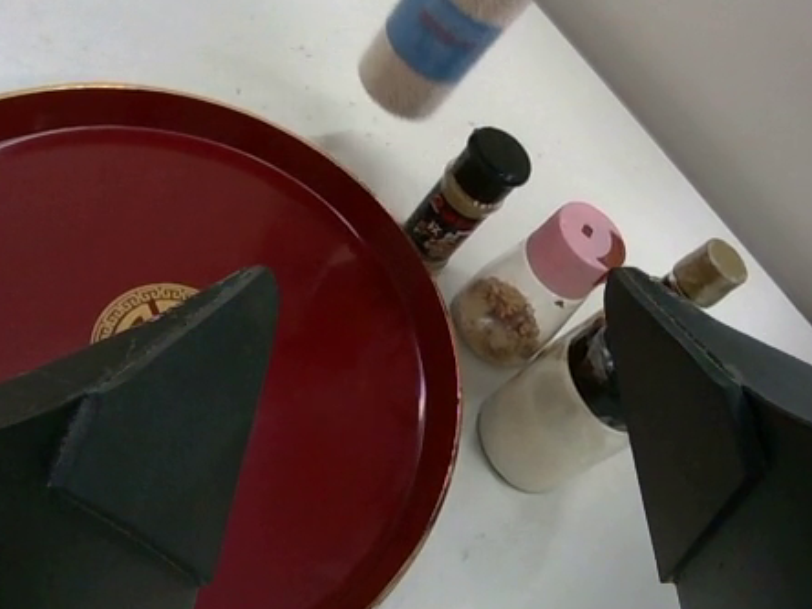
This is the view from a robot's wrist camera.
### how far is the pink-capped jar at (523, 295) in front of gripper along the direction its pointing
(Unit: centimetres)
14.0

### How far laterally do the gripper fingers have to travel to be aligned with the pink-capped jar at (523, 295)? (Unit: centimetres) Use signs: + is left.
-4.2

